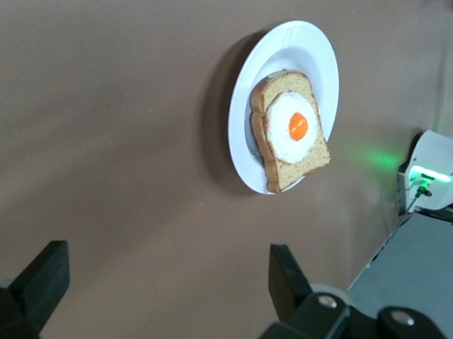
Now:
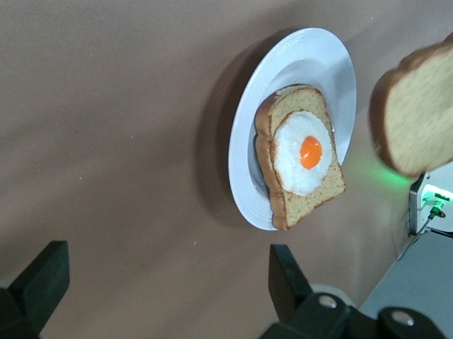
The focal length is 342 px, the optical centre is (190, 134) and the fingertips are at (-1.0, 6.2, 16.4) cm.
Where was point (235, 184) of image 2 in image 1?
[235, 153]
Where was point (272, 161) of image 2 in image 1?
[265, 133]
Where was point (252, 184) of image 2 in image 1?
[249, 154]
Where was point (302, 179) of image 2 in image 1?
[291, 149]
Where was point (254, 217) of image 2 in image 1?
[251, 182]
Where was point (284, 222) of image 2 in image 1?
[277, 185]
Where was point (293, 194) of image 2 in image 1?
[284, 161]
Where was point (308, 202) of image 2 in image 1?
[297, 170]
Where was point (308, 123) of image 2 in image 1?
[296, 102]
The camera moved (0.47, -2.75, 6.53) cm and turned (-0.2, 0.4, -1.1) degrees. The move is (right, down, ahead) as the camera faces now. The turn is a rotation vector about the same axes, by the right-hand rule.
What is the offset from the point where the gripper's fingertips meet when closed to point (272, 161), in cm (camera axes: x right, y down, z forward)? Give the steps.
Match in image 1: (265, 133)
Lens distortion: small
With the camera's turn undone = (265, 133) rotated by (0.2, -0.4, 1.1) degrees = (263, 133)
Shift in y = 133 - 161 = -28 px
Pixels from centre = 133 - 134 = -1 px
Depth = (focal length * move down - pixels from centre * move ahead) / shift = (342 * (-2.75) - (-1) * 6.53) / (-28) = (-940.5 - (-6.53)) / (-28) = -933.97 / (-28) = 33.4 cm
Right of the camera = (x - centre x) * depth / focal length = (272 - 190) * 33.4 / 342 = 8.0 cm
Down from the camera = (y - centre y) * depth / focal length = (161 - 134) * 33.4 / 342 = 2.6 cm
From the fingertips = (right, down, depth) - fingertips = (8.0, 2.6, 33.4) - (-1.0, 6.2, 16.4) = (9.0, -3.6, 17.0) cm
Would the fingertips close on that exact spot? no
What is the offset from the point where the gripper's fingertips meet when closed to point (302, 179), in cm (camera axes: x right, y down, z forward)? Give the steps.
Match in image 1: (291, 149)
Lens distortion: small
With the camera's turn undone = (291, 149) rotated by (0.2, -0.4, 1.1) degrees = (288, 150)
Shift in y = 150 - 179 = -29 px
Pixels from centre = 150 - 134 = 16 px
Depth = (focal length * move down - pixels from centre * move ahead) / shift = (342 * (-2.75) - 16 * 6.53) / (-29) = (-940.5 - 104.48) / (-29) = -1044.98 / (-29) = 36.0 cm
Right of the camera = (x - centre x) * depth / focal length = (302 - 190) * 36.0 / 342 = 11.8 cm
Down from the camera = (y - centre y) * depth / focal length = (179 - 134) * 36.0 / 342 = 4.7 cm
From the fingertips = (right, down, depth) - fingertips = (11.8, 4.7, 36.0) - (-1.0, 6.2, 16.4) = (12.8, -1.5, 19.6) cm
Would the fingertips close on that exact spot? no
